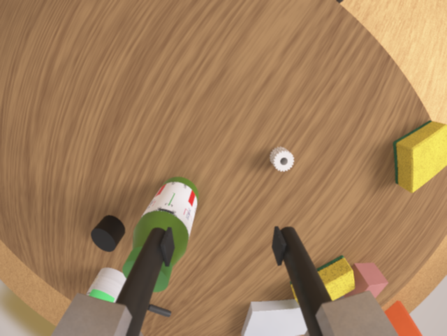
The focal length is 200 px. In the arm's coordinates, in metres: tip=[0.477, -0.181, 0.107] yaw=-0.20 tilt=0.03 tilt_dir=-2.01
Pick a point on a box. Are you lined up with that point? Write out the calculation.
Box: pixel (274, 318)
Where the gripper would land: (223, 173)
Offset right in the picture ≈ 0.086 m
Offset up in the picture ≈ -0.258 m
Picture right, in the arm's axes = (cos(yaw), sin(yaw)) = (cos(-0.20), sin(-0.20)) = (0.980, -0.199)
Picture up, in the arm's axes = (-sin(yaw), cos(yaw)) = (0.199, 0.980)
Move = offset right × picture right + offset up × picture up = 0.086 × (0.980, -0.199) + (-0.258) × (0.199, 0.980) = (0.033, -0.270) m
New position = tip + move = (0.477, -0.181) + (0.033, -0.270) = (0.510, -0.451) m
Distance to move = √(0.033² + (-0.270)²) = 0.272 m
Lined up (within 0.02 m)? 0.272 ≥ 0.02, so no
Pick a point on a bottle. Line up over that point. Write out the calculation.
Bottle: pixel (164, 215)
Where the gripper would land: (223, 173)
Offset right in the picture ≈ -0.042 m
Offset up in the picture ≈ -0.003 m
Picture right, in the arm's axes = (cos(yaw), sin(yaw)) = (cos(-0.20), sin(-0.20)) = (0.980, -0.199)
Picture up, in the arm's axes = (-sin(yaw), cos(yaw)) = (0.199, 0.980)
Move = offset right × picture right + offset up × picture up = -0.042 × (0.980, -0.199) + (-0.003) × (0.199, 0.980) = (-0.042, 0.005) m
New position = tip + move = (0.477, -0.181) + (-0.042, 0.005) = (0.435, -0.176) m
Distance to move = √((-0.042)² + 0.005²) = 0.042 m
Lined up to begin with (within 0.02 m)? 0.042 ≥ 0.02, so no
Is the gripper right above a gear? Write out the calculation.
Gear: pixel (284, 161)
Where the gripper would land: (223, 173)
Offset right in the picture ≈ 0.060 m
Offset up in the picture ≈ 0.016 m
Picture right, in the arm's axes = (cos(yaw), sin(yaw)) = (cos(-0.20), sin(-0.20)) = (0.980, -0.199)
Picture up, in the arm's axes = (-sin(yaw), cos(yaw)) = (0.199, 0.980)
Move = offset right × picture right + offset up × picture up = 0.060 × (0.980, -0.199) + 0.016 × (0.199, 0.980) = (0.062, 0.004) m
New position = tip + move = (0.477, -0.181) + (0.062, 0.004) = (0.539, -0.177) m
Distance to move = √(0.062² + 0.004²) = 0.062 m
Lined up (within 0.02 m)? 0.062 ≥ 0.02, so no
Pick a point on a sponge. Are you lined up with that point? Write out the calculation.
Sponge: pixel (336, 277)
Where the gripper would land: (223, 173)
Offset right in the picture ≈ 0.157 m
Offset up in the picture ≈ -0.144 m
Picture right, in the arm's axes = (cos(yaw), sin(yaw)) = (cos(-0.20), sin(-0.20)) = (0.980, -0.199)
Picture up, in the arm's axes = (-sin(yaw), cos(yaw)) = (0.199, 0.980)
Move = offset right × picture right + offset up × picture up = 0.157 × (0.980, -0.199) + (-0.144) × (0.199, 0.980) = (0.125, -0.172) m
New position = tip + move = (0.477, -0.181) + (0.125, -0.172) = (0.602, -0.353) m
Distance to move = √(0.125² + (-0.172)²) = 0.213 m
Lined up (within 0.02 m)? 0.213 ≥ 0.02, so no
